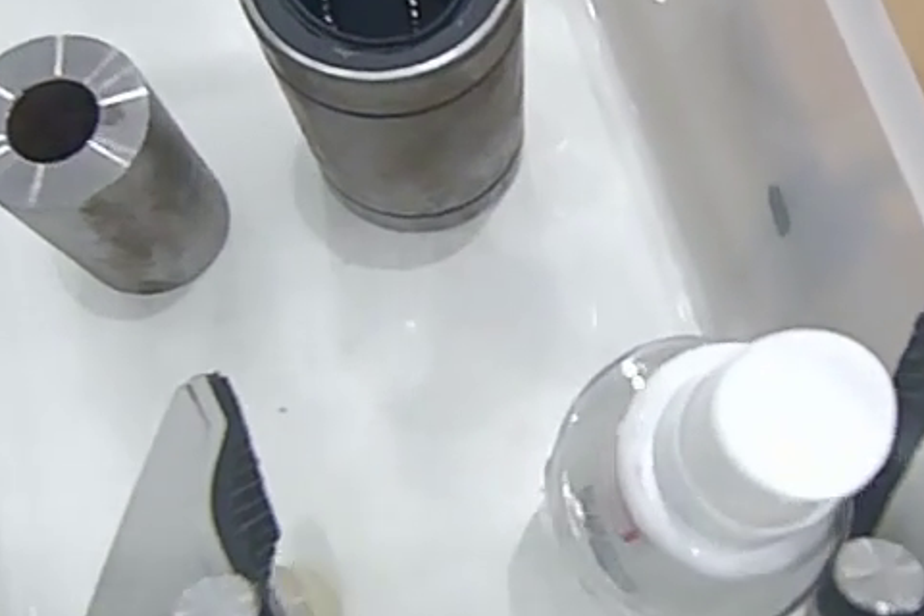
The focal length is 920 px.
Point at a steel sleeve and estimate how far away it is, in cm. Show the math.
Position in the image: (99, 164)
Edge pixels: (42, 237), (154, 92)
Span in pixels = √((154 − 42)² + (237 − 92)²) = 183 px
True span ≈ 3.7 cm
Depth = focal length × true span / span in pixels = 920 × 3.7 / 183 = 18.6 cm
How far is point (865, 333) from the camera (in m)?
0.156
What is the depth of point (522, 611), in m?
0.208
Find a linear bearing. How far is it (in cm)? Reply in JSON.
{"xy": [395, 43], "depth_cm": 16.3}
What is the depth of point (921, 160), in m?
0.131
